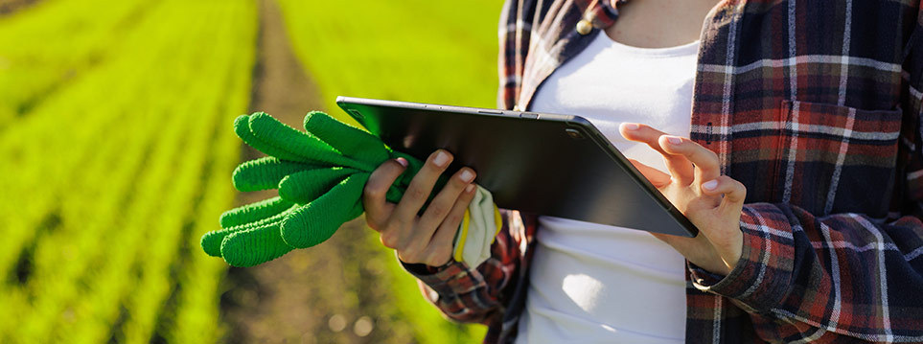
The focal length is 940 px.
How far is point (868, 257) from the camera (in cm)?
63.6
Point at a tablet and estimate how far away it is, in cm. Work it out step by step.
Position in the image: (529, 160)
Edge pixels: (339, 97), (696, 229)
Size in the image = √((696 − 339)² + (229 − 97)²) = 381 px
True size ≈ 25.4 cm
Distance = focal length × true size ÷ size in the image = 940 × 25.4 ÷ 381 = 62.7 cm
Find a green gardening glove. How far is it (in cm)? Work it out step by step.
Position in the image: (319, 192)
Edge pixels: (236, 186), (492, 200)
Size in the image = √((492 − 236)² + (200 − 186)²) = 256 px
True size ≈ 18.4 cm
Distance = focal length × true size ÷ size in the image = 940 × 18.4 ÷ 256 = 67.6 cm
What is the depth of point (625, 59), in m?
0.723
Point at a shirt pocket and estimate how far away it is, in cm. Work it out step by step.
Position in the image: (837, 157)
Edge pixels: (778, 141), (893, 173)
Size in the image = √((893 − 778)² + (173 − 141)²) = 119 px
True size ≈ 8.4 cm
Distance = focal length × true size ÷ size in the image = 940 × 8.4 ÷ 119 = 66.4 cm
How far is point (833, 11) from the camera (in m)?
0.662
